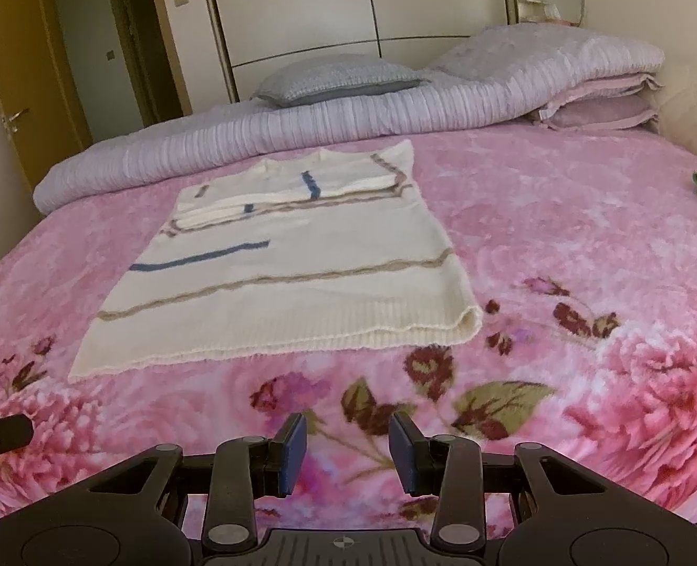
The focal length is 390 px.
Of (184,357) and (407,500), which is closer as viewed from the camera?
(407,500)

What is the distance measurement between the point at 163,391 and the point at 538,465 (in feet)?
1.025

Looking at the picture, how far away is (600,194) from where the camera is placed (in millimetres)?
516

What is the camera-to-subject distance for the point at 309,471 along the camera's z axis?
220 mm

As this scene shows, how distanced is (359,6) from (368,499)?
221.6cm

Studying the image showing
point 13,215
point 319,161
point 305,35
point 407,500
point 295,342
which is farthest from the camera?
point 305,35

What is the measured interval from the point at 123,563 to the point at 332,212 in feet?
1.742

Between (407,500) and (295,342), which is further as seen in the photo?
(295,342)

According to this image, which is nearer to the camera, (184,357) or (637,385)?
(637,385)

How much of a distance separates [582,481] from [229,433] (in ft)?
0.790

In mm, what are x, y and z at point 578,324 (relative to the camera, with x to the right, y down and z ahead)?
(198, 31, 297)

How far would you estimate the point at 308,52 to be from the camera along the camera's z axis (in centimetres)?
188.0

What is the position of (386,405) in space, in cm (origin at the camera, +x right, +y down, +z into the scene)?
(2.6, 8.2, 25.6)

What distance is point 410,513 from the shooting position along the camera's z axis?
0.189 meters

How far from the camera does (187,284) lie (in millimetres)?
444

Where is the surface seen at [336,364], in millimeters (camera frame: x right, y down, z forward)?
(-9, 61, 294)

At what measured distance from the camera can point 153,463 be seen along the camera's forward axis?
7.5 cm

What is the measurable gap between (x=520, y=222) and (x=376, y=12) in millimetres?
1880

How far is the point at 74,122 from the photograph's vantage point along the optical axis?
67.90 inches

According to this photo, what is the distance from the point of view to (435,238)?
441mm

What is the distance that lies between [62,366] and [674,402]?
23.39 inches

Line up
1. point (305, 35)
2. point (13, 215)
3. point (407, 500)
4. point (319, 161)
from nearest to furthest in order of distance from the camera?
1. point (407, 500)
2. point (319, 161)
3. point (13, 215)
4. point (305, 35)

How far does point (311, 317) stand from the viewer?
13.79 inches
